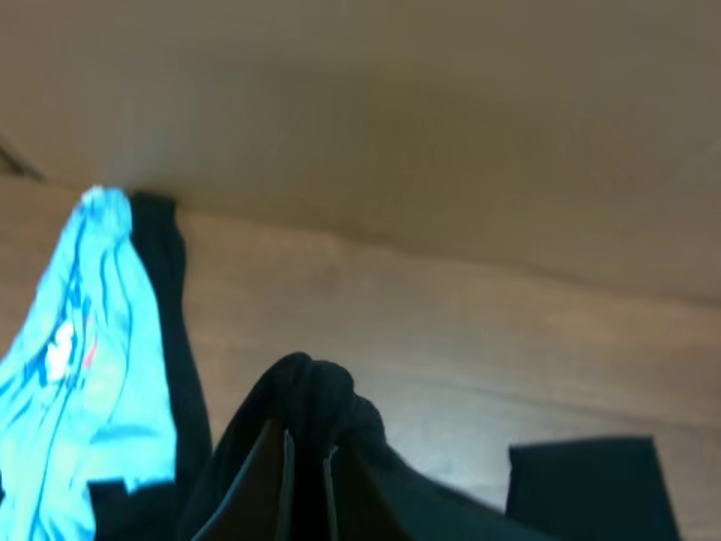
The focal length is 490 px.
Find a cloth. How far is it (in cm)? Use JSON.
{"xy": [60, 421], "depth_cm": 46.9}
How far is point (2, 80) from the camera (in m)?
0.48
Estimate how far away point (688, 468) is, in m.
0.51
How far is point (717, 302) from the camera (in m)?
0.59
